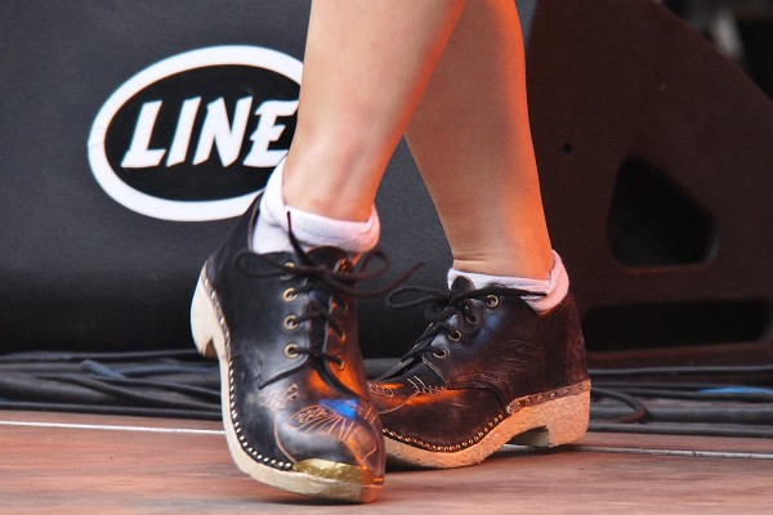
The white ankle sock located at <307, 225> appears at a camera distance of 5 ft.
